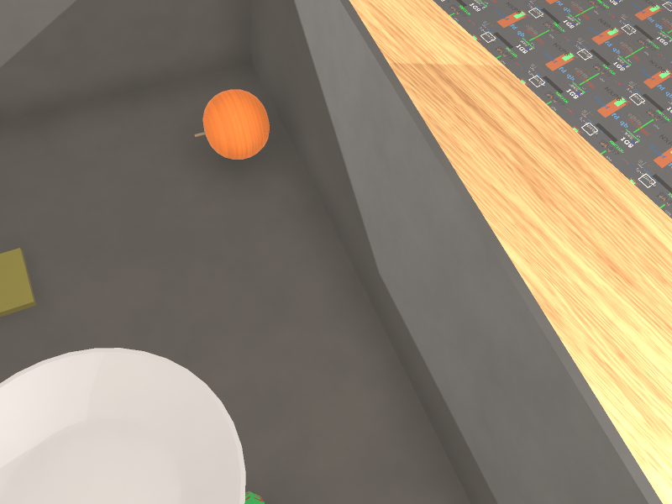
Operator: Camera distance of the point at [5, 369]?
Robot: approximately 49.6 cm
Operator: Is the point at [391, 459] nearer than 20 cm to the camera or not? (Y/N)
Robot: N
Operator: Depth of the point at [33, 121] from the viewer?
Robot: approximately 61.4 cm
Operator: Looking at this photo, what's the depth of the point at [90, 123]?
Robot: approximately 61.9 cm
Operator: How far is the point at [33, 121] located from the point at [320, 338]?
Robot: approximately 34.5 cm
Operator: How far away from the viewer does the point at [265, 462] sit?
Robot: approximately 48.1 cm
